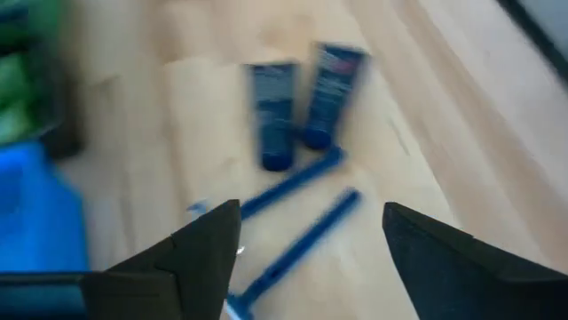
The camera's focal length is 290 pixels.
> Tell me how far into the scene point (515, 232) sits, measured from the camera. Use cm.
19.9 centimetres
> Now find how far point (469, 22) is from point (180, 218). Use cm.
31.0 centimetres
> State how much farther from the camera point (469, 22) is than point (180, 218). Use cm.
6.5 centimetres
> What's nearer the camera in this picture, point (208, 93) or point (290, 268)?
Point (290, 268)
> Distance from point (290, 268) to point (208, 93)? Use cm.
15.5 centimetres
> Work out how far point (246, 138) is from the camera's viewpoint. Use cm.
22.7 centimetres
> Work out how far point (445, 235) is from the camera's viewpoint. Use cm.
7.6 centimetres
